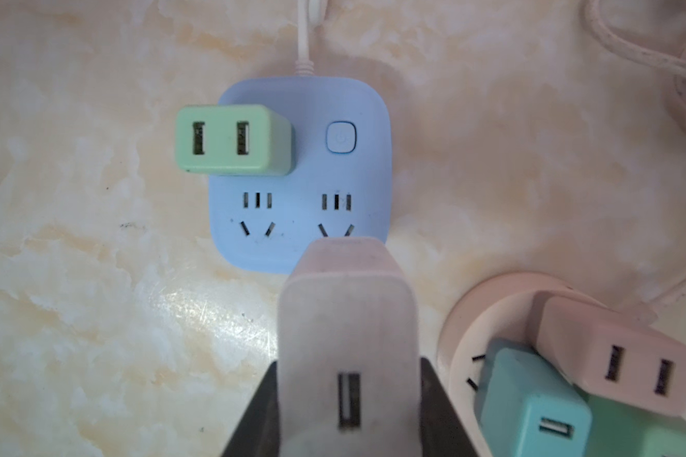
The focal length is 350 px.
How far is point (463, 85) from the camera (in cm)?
20.5
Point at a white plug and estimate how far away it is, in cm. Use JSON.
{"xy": [348, 318], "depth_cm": 7.6}
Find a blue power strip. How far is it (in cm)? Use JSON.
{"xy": [369, 188], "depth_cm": 18.0}
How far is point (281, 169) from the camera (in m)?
0.16
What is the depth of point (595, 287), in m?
0.20
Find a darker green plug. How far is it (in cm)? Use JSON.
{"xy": [643, 452], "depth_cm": 13.0}
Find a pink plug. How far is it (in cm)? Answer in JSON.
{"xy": [616, 355], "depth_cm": 13.2}
